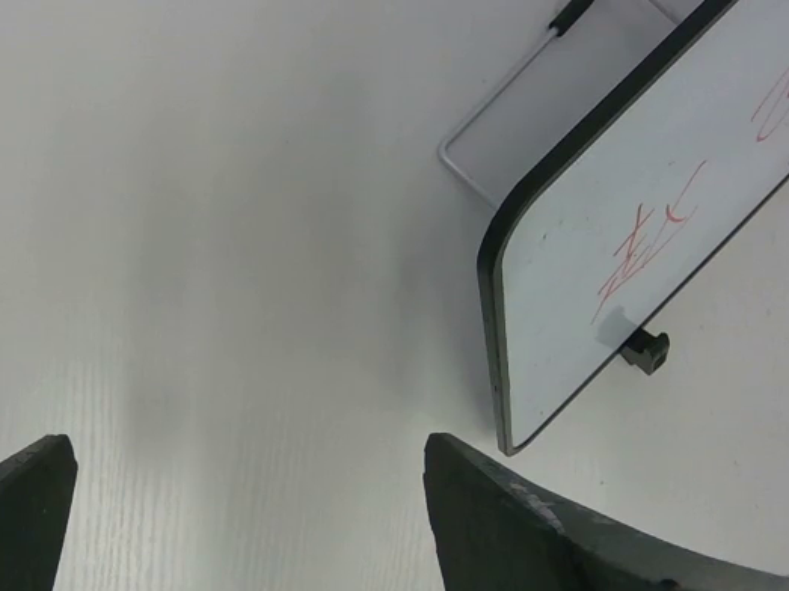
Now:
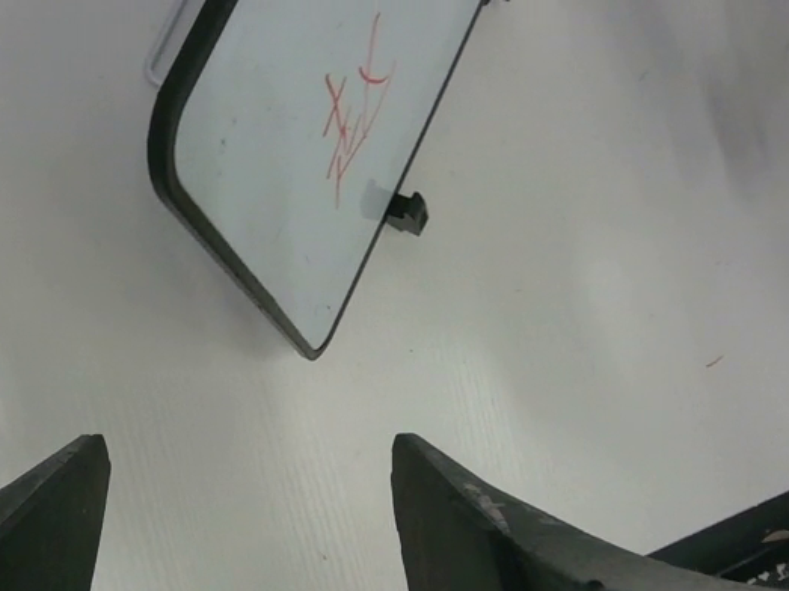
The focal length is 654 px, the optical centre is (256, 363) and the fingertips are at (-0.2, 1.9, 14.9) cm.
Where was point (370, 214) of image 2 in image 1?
[606, 340]
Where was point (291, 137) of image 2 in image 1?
[590, 249]
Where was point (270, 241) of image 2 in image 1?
[530, 335]
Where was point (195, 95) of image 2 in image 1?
[548, 191]
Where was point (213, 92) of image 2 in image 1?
[557, 192]
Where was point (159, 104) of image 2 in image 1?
[515, 191]
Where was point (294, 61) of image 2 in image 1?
[624, 184]
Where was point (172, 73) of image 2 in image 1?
[536, 168]
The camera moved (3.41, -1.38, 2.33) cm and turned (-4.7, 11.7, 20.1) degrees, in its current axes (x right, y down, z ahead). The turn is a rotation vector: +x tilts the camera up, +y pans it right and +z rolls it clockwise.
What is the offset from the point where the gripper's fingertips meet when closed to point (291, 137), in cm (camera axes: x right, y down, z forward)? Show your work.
In image 1: (590, 249)
Lens distortion: small
Without the rotation = (590, 249) rotated by (4.7, -11.7, -20.1) degrees = (380, 123)
Shift in x = 380 - 291 = 89 px
Pixels from centre = 380 - 256 = 124 px
Depth = (focal length * move right - pixels from centre * move ahead) / shift = (654 * 3.41 - 124 * 2.33) / 89 = (2230.14 - 288.92) / 89 = 1941.22 / 89 = 21.8 cm
Right of the camera = (x - centre x) * depth / focal length = (291 - 256) * 21.8 / 654 = 1.2 cm
Down from the camera = (y - centre y) * depth / focal length = (137 - 363) * 21.8 / 654 = -7.5 cm
Offset = (right, down, depth) - fingertips = (1.2, -7.5, 21.8) - (-0.2, 1.9, 14.9) = (1.4, -9.4, 6.9) cm
Is that point where the fingertips would close? no
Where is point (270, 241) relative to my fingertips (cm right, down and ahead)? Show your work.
In image 1: (530, 335)
Lens distortion: small
Without the rotation = (530, 335) rotated by (4.7, -11.7, -20.1) degrees = (355, 219)
Shift in x = 355 - 270 = 85 px
Pixels from centre = 355 - 256 = 99 px
Depth = (focal length * move right - pixels from centre * move ahead) / shift = (654 * 3.41 - 99 * 2.33) / 85 = (2230.14 - 230.67) / 85 = 1999.47 / 85 = 23.5 cm
Right of the camera = (x - centre x) * depth / focal length = (270 - 256) * 23.5 / 654 = 0.5 cm
Down from the camera = (y - centre y) * depth / focal length = (241 - 363) * 23.5 / 654 = -4.4 cm
Offset = (right, down, depth) - fingertips = (0.5, -4.4, 23.5) - (-0.2, 1.9, 14.9) = (0.7, -6.3, 8.6) cm
Is that point where the fingertips would close? no
